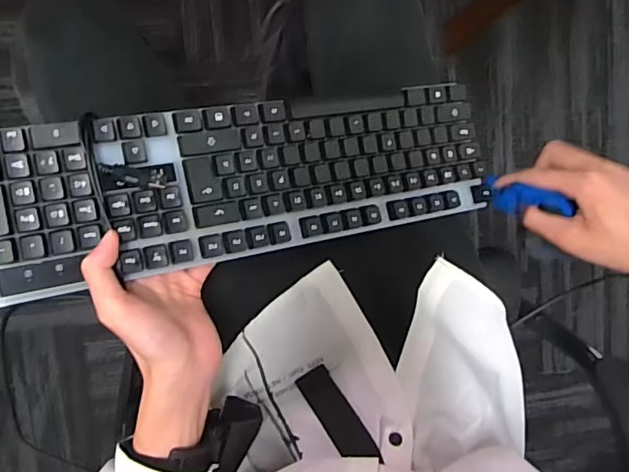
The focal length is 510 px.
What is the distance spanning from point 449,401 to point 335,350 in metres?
0.112

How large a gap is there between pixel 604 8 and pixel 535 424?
971mm

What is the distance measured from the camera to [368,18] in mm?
518

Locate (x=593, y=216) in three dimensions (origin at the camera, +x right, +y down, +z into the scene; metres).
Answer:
(0.225, -0.016, 0.435)

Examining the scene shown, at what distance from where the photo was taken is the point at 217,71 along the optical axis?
1001 mm

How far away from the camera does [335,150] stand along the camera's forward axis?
1.455 ft

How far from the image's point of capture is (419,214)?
468 millimetres

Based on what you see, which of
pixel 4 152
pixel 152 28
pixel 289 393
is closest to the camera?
pixel 4 152

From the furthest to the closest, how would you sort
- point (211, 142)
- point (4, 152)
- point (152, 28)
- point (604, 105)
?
point (604, 105)
point (152, 28)
point (211, 142)
point (4, 152)

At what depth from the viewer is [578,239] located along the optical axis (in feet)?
1.470

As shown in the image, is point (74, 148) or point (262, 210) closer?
point (74, 148)

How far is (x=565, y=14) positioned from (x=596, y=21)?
0.087 meters

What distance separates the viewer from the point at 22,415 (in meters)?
1.011

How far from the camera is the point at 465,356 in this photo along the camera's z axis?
1.649 ft

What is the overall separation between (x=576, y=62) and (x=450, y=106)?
33.99 inches

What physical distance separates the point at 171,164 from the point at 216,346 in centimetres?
14.6

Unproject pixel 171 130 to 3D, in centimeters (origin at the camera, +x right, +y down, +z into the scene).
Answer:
(-11.2, -8.2, 39.2)

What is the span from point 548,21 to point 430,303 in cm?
87.4

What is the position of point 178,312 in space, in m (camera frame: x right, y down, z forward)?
(-0.106, 0.059, 0.391)

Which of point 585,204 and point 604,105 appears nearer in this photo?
point 585,204

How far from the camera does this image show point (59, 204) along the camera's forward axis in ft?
1.146

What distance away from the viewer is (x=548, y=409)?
1.294 metres
